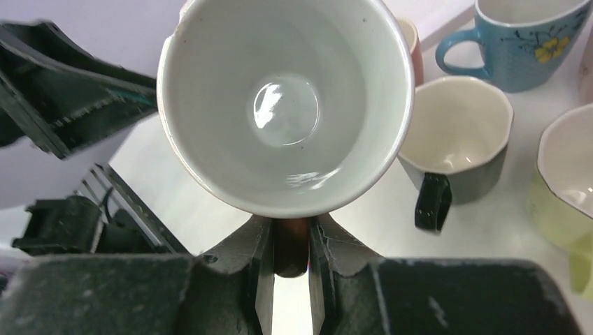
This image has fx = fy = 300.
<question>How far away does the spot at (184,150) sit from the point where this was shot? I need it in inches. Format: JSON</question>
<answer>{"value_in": 3.8}</answer>
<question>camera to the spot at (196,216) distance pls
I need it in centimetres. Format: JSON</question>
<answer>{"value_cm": 46.6}</answer>
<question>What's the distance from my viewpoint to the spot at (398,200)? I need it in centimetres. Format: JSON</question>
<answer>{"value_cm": 32.8}</answer>
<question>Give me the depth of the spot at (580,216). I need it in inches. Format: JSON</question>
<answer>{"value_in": 6.6}</answer>
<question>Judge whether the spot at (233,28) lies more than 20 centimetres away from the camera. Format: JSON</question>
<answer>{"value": false}</answer>
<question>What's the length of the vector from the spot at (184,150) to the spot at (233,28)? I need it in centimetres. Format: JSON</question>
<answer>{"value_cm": 4.9}</answer>
